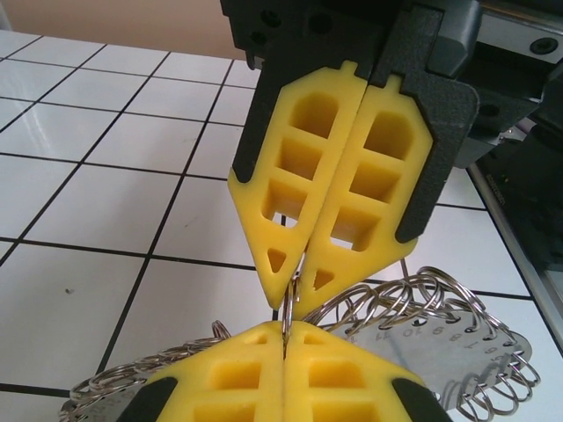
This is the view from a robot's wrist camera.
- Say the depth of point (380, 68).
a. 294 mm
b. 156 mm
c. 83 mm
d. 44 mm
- c. 83 mm
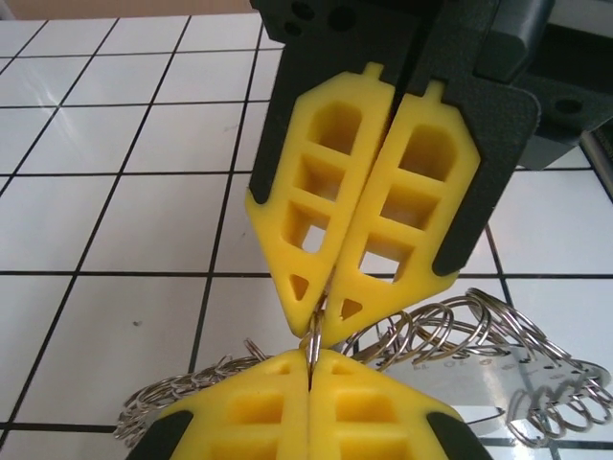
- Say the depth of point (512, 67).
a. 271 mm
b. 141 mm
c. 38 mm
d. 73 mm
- d. 73 mm
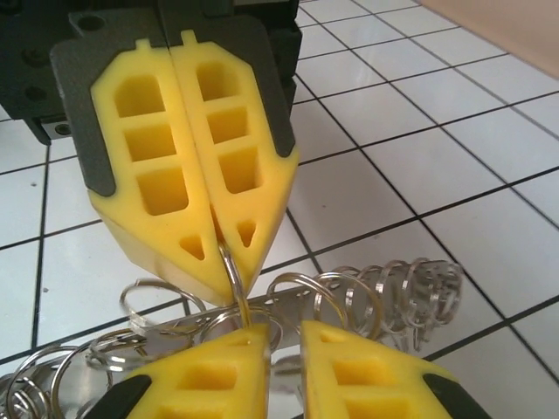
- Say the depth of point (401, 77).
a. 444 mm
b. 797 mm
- a. 444 mm
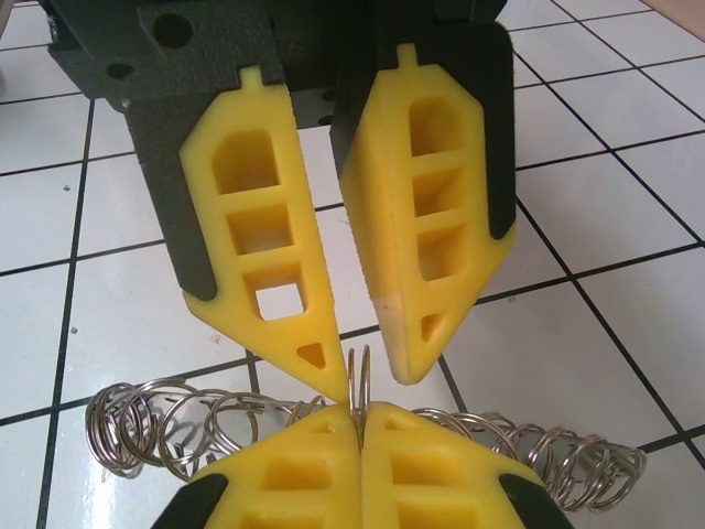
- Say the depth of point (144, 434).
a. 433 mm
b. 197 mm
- b. 197 mm
